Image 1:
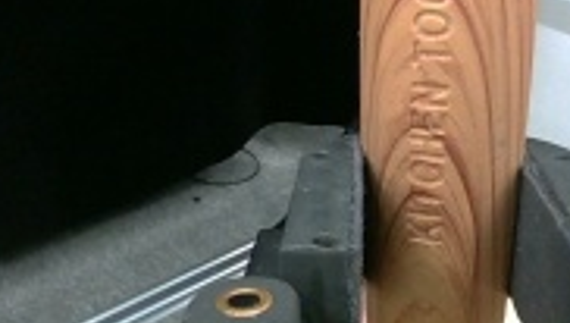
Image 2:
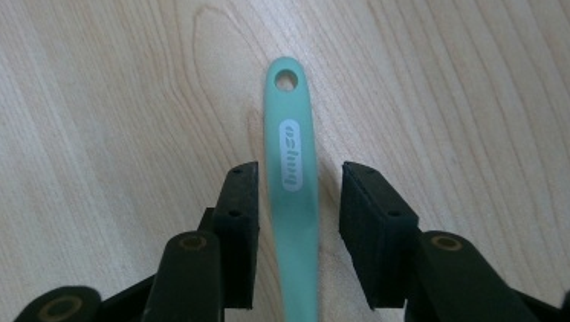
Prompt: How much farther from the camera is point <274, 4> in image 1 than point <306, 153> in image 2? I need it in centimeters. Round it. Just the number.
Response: 143

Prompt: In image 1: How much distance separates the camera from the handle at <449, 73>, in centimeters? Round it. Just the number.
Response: 9

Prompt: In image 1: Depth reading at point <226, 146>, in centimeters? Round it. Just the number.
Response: 166

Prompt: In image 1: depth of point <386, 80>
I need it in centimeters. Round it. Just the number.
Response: 9

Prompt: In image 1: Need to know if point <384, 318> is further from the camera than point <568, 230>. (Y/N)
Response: Y

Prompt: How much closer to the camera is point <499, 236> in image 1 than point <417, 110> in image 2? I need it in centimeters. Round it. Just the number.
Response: 3

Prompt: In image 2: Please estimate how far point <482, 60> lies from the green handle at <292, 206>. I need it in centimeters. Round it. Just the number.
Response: 9

